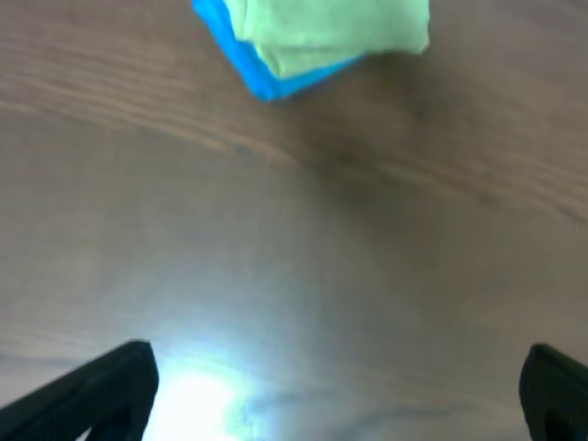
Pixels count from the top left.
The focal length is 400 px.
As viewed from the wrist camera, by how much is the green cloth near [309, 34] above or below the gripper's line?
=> Up 67 millimeters.
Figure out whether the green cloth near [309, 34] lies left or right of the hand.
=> Left.
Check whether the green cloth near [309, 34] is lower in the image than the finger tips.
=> No.
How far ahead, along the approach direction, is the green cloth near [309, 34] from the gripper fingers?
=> 236 millimeters.
